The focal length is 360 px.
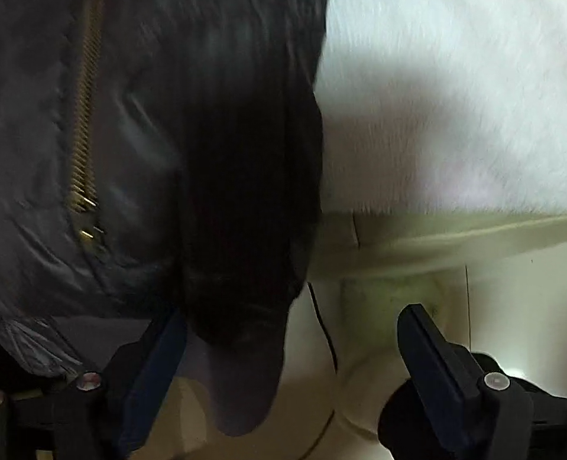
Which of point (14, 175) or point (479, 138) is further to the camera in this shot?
point (14, 175)

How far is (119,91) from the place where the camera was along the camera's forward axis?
4.35 inches

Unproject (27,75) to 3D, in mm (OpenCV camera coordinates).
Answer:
(-119, -69, 126)

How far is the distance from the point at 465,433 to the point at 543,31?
115 mm

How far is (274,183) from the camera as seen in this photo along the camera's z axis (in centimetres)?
10.4

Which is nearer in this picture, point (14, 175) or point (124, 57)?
point (124, 57)

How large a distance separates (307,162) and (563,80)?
0.088 m

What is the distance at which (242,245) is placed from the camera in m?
0.110

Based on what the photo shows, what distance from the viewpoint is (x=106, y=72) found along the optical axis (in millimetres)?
112

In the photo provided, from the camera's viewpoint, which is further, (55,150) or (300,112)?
(55,150)

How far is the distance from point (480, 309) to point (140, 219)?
1.323 feet

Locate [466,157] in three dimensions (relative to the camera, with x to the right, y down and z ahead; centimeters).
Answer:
(5.5, -2.1, 9.8)

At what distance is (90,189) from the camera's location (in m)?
0.123

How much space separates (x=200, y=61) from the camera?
9.6cm

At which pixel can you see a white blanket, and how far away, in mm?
[519,31], 81 mm

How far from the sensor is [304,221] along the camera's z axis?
0.111 m

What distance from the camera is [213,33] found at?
9.2 centimetres

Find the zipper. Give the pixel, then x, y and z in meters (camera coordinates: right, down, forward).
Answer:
(87,78), at (-0.076, -0.057, 0.116)

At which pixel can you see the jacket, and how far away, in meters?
[117,101], 0.112 meters

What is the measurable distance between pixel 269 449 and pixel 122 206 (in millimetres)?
542
